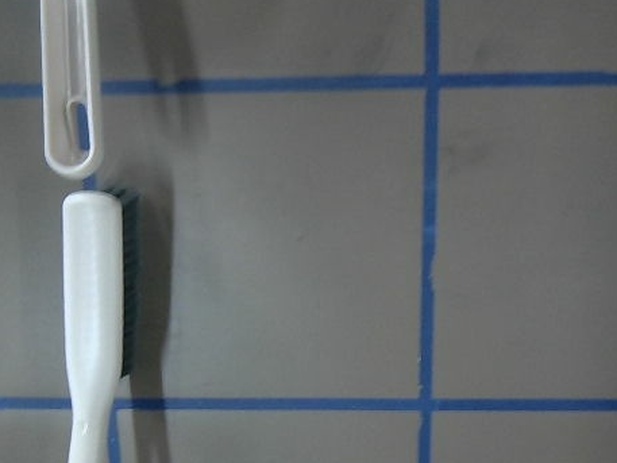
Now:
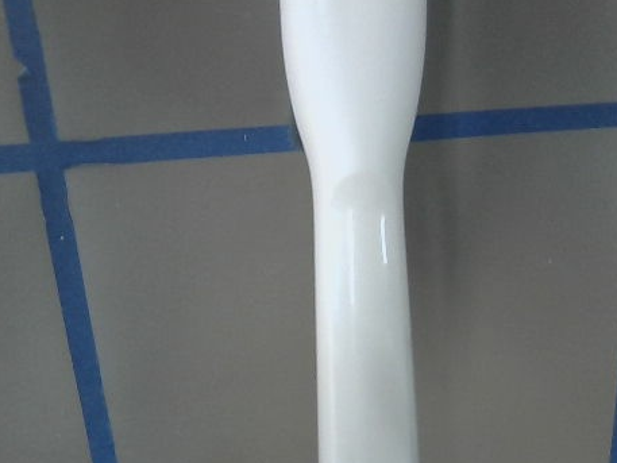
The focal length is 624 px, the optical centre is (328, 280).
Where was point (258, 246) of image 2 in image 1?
[208, 454]
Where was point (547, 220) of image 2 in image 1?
[363, 456]
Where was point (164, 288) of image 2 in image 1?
out of view
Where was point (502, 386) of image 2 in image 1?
out of view
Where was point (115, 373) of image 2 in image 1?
out of view
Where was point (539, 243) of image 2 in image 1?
out of view
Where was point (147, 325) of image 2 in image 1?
out of view
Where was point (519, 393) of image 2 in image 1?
out of view
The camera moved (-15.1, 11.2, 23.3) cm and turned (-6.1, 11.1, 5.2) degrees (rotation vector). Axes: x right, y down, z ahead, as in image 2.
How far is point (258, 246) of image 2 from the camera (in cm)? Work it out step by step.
In image 1: (208, 454)
Lens distortion: small
Corrected for the turn = (208, 454) rotated by (6.1, -11.1, -5.2) degrees = (95, 408)
Disparity in x = 95 − 258 = -163 px
Pixels from centre = 95 − 328 = -233 px
Depth = (focal length × move right − pixels from centre × move ahead) ÷ disparity = (624 × (-15.1) − (-233) × 23.3) ÷ (-163) = (-9422.4 − (-5428.9)) ÷ (-163) = -3993.5 ÷ (-163) = 24.5 cm
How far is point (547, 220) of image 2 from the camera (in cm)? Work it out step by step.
In image 1: (363, 456)
Lens distortion: small
Corrected for the turn = (363, 456) rotated by (6.1, -11.1, -5.2) degrees = (255, 388)
Disparity in x = 255 − 547 = -292 px
Pixels from centre = 255 − 328 = -73 px
Depth = (focal length × move right − pixels from centre × move ahead) ÷ disparity = (624 × (-15.1) − (-73) × 23.3) ÷ (-292) = (-9422.4 − (-1700.9)) ÷ (-292) = -7721.5 ÷ (-292) = 26.4 cm
